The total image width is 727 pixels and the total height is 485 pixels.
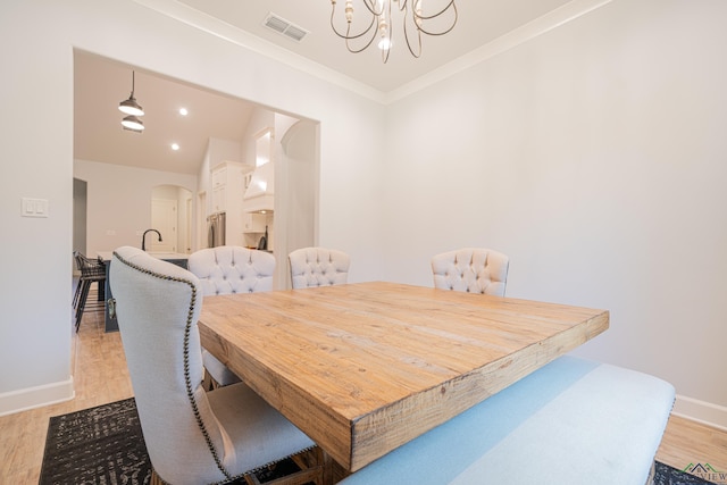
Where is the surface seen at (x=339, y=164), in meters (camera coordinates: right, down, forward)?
(-0.26, -0.85, 3.47)

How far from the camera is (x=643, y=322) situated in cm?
201

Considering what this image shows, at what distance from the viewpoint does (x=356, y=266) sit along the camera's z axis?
12.0 ft

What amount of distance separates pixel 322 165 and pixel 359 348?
2.78m

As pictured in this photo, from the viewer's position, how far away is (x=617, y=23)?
2.13 m

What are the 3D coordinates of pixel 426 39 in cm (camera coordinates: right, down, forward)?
(55, -177, 279)

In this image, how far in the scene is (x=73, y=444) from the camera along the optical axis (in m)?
1.54

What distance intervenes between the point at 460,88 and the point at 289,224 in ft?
8.62

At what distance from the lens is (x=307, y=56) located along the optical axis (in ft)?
10.0

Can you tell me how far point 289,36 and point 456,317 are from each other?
9.07ft

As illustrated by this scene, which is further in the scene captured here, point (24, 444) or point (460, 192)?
point (460, 192)

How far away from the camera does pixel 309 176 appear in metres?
4.49

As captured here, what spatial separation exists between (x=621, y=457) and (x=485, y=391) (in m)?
0.37

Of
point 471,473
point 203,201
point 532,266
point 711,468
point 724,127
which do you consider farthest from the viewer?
point 203,201

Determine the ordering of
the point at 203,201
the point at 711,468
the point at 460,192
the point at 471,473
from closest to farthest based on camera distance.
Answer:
the point at 471,473
the point at 711,468
the point at 460,192
the point at 203,201

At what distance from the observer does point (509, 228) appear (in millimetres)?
2678

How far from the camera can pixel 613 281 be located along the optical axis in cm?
212

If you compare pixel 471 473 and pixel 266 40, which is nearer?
pixel 471 473

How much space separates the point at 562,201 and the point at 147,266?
102 inches

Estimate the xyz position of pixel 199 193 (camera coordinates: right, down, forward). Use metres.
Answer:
(-4.33, -1.29, 8.44)

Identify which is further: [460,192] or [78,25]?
[460,192]

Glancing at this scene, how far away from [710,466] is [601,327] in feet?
3.27

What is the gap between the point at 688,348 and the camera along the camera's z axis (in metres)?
1.86
